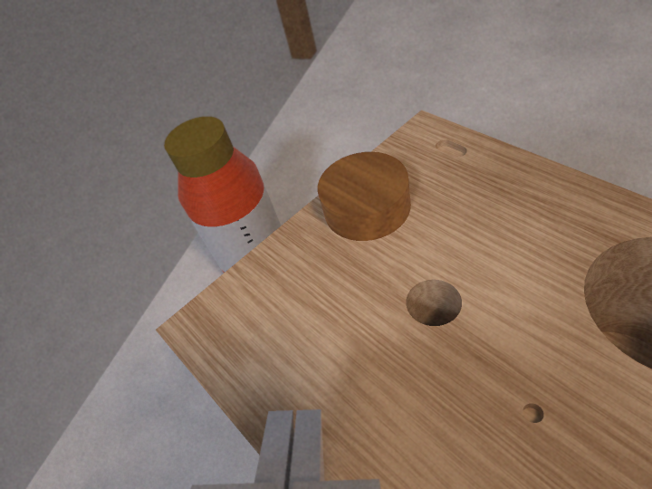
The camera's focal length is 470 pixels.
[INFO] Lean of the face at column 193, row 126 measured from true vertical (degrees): 90
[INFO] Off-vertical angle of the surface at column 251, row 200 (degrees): 0
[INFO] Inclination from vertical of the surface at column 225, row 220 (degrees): 1
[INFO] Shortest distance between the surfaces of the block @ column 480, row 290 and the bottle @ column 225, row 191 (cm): 4
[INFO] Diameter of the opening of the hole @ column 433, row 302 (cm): 2
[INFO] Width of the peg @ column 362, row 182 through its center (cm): 4
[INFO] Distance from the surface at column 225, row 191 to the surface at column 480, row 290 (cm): 13
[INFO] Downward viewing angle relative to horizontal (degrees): 49
